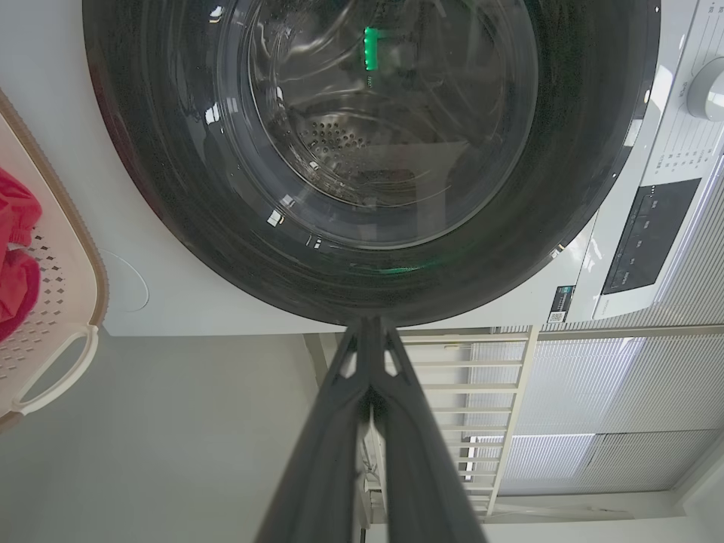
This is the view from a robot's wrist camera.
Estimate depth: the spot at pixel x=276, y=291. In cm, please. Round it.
I'd estimate 44 cm.

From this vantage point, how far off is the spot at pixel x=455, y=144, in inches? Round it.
Roughly 15 in from the viewpoint.

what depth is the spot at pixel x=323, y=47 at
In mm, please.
The spot at pixel x=323, y=47 sits about 383 mm away.

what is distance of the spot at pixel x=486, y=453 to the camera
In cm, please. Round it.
244 cm, roughly.

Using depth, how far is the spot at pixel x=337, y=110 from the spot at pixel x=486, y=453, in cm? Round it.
Best guess: 265 cm.

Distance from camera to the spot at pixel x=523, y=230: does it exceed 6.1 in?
yes

